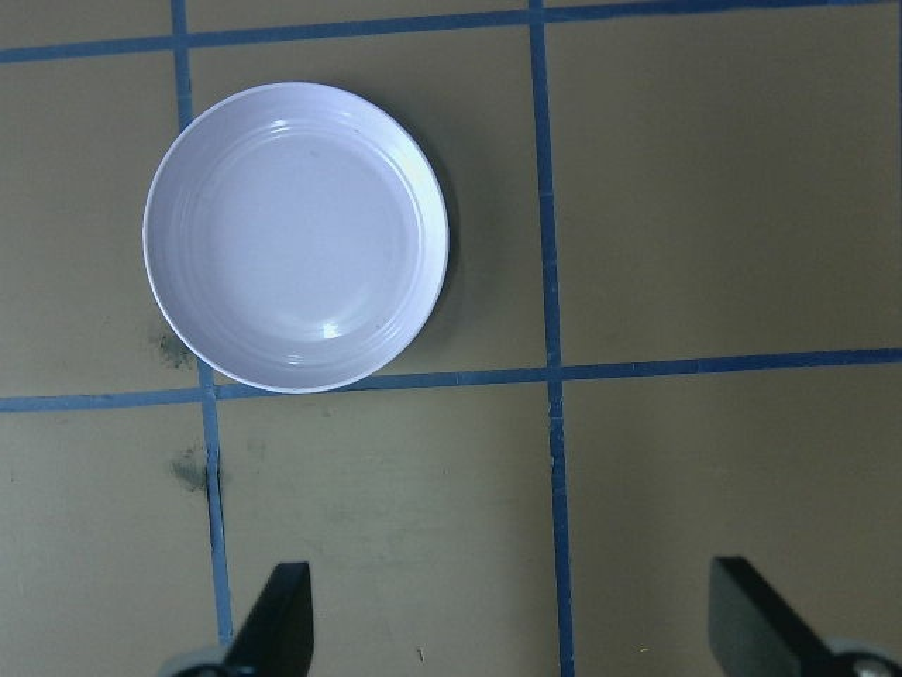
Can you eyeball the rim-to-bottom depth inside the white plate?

23 millimetres

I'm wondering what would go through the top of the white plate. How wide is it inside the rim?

188 millimetres

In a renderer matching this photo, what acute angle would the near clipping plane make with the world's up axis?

86°

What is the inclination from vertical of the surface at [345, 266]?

90°

